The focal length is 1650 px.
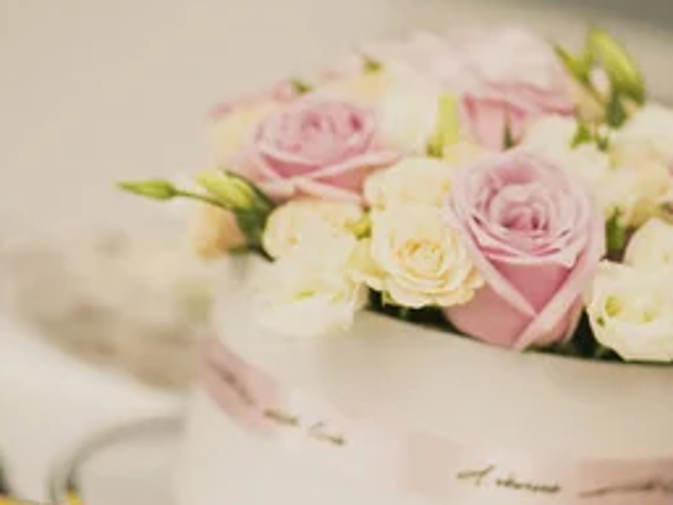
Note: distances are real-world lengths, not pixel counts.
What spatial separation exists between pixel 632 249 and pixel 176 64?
1375 millimetres

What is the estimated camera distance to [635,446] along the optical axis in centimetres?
84

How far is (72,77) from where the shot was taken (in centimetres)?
213

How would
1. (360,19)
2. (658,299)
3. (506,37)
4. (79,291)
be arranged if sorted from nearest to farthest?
1. (658,299)
2. (506,37)
3. (79,291)
4. (360,19)

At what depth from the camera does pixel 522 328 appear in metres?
0.80

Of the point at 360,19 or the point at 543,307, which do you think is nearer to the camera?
the point at 543,307

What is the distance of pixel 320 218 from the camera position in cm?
81

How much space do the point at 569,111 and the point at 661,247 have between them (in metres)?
0.13

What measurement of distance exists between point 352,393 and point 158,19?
1.36 meters

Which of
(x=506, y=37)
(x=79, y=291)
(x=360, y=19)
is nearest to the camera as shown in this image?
(x=506, y=37)

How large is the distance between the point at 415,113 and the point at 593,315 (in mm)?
147

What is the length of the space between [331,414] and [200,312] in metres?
0.45

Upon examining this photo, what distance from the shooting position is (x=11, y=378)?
4.08 ft

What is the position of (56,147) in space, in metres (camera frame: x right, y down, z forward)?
(-0.36, -0.13, 2.14)

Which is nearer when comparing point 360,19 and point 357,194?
point 357,194

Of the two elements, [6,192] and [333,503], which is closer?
[333,503]

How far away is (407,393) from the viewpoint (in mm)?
819

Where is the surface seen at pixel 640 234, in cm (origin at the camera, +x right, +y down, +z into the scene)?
(15, -1, 81)

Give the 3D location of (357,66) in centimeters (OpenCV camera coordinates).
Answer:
(1, -11, 95)

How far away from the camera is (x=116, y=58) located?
2.13 metres

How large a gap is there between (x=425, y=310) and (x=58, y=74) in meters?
1.39

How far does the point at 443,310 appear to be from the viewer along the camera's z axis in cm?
82

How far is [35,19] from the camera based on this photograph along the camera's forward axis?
2130mm
